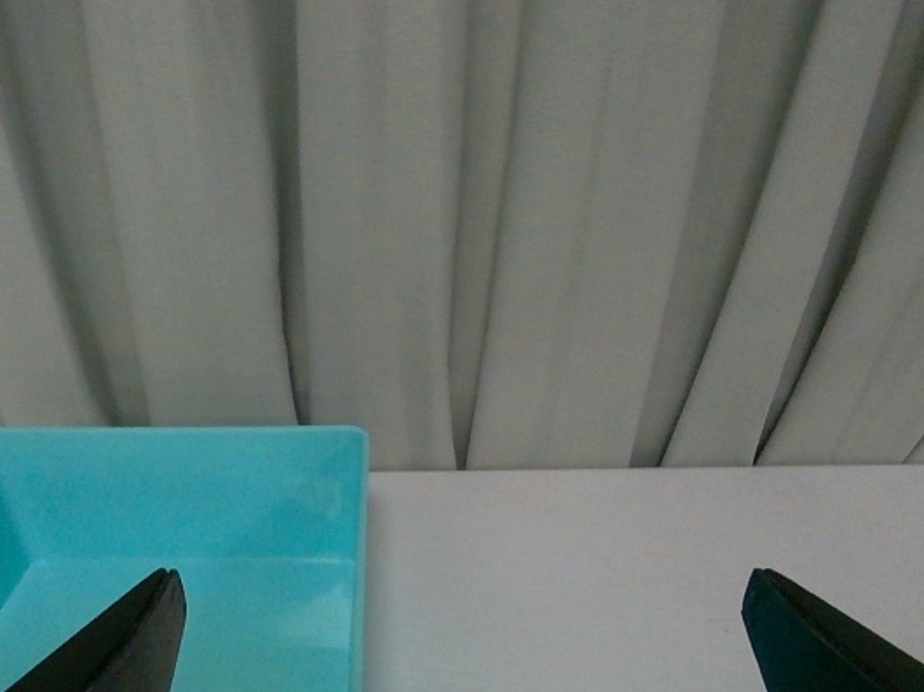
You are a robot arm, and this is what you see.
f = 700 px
1. Are my finger tips less than 0.2 meters off from the teal plastic bin located at x=335, y=447? Answer yes or no.
no
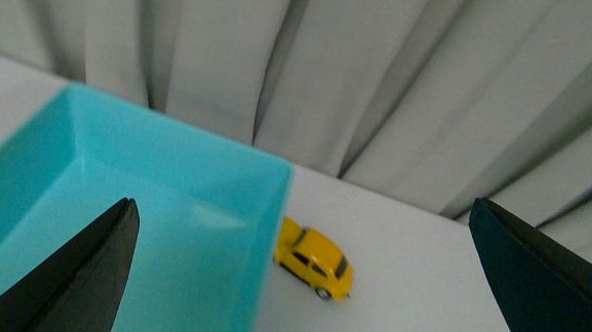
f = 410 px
2. Are my finger tips less than 0.51 meters off from the toy located at x=313, y=259? Answer yes or no.
yes
